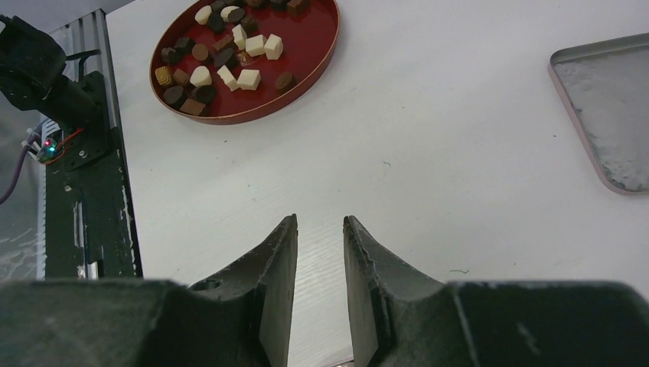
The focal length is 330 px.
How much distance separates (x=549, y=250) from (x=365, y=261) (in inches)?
11.31

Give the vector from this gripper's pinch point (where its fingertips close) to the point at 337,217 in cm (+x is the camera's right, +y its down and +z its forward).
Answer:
(1.8, 1.9, 20.8)

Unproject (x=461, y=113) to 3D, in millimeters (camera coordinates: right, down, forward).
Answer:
(162, -83, 383)

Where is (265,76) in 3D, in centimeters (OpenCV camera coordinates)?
(-8.3, -15.6, 47.3)

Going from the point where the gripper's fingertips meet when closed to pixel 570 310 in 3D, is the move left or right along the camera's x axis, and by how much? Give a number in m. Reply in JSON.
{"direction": "right", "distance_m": 0.026}

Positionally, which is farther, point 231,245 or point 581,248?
point 231,245

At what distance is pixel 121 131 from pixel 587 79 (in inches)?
24.30

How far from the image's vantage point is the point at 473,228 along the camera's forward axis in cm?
32.2

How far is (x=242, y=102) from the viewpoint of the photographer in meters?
0.459

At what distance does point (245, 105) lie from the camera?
0.456 metres

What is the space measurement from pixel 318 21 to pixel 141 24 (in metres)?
0.361

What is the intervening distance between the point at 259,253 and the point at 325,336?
0.790 ft

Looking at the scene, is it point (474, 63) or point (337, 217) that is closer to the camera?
point (337, 217)

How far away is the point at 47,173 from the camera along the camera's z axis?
48.1 cm

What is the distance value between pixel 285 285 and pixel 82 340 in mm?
71

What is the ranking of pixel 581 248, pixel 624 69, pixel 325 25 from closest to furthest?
pixel 581 248
pixel 624 69
pixel 325 25

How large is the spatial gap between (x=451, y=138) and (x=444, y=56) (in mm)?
129

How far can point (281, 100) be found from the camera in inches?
16.82

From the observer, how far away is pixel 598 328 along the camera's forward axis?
0.031 meters

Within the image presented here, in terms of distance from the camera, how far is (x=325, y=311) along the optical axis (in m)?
0.316

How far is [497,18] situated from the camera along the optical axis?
1.439 ft

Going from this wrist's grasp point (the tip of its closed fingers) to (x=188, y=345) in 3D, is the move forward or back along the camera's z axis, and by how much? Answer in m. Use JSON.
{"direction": "back", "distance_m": 0.110}

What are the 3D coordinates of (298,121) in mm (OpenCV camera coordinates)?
(-31, -81, 429)

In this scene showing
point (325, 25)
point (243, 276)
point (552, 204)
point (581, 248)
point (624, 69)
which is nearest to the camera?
point (243, 276)

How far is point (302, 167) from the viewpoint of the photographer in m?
0.397

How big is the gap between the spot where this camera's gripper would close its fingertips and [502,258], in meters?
0.234

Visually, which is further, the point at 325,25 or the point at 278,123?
the point at 325,25
